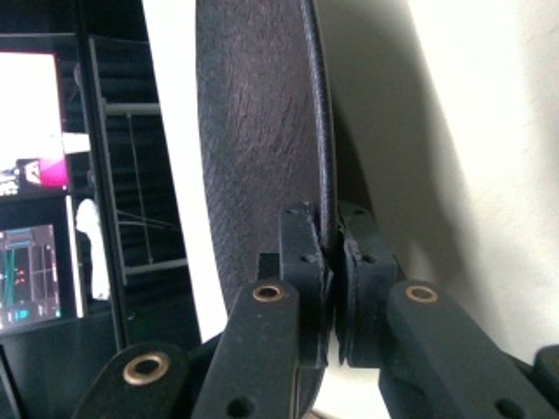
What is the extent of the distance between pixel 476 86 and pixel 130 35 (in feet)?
7.491

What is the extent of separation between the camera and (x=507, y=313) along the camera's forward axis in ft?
0.350

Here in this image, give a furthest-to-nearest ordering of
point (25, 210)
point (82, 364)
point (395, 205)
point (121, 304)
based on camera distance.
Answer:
point (25, 210), point (82, 364), point (121, 304), point (395, 205)

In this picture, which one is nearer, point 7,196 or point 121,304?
point 121,304

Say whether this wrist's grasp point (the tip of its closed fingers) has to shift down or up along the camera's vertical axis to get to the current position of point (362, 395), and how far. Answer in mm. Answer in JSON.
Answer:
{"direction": "down", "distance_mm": 79}

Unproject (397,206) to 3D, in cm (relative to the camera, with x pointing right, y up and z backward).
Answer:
(4.4, 0.1, -14.1)

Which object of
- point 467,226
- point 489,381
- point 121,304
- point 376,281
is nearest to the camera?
point 489,381

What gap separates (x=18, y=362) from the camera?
4.138ft

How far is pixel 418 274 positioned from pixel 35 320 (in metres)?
1.609

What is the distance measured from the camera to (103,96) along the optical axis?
2.075 m

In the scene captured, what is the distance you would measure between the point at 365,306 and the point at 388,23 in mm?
105

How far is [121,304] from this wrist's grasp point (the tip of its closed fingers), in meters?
1.096

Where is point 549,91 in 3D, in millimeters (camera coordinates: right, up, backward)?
(66, 29, -91)

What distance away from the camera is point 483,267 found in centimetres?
11.3

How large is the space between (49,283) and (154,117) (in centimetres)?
96.8

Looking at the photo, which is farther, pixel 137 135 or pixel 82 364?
pixel 137 135

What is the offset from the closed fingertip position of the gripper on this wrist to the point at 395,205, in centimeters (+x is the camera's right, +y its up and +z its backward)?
(3.1, 0.9, -2.8)

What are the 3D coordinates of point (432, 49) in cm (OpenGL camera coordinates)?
(4.9, 5.1, -12.0)

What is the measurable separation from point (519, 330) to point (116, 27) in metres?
2.293

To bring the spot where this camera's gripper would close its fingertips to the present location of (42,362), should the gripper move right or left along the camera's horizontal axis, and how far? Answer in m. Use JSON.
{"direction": "left", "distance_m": 0.803}

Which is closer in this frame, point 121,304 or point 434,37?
point 434,37

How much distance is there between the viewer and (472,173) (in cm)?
11.3

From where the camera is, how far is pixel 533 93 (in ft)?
0.309

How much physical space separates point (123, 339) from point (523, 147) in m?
1.137

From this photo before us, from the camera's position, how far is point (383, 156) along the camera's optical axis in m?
0.145

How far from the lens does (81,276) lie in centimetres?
144.5

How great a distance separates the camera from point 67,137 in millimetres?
1408
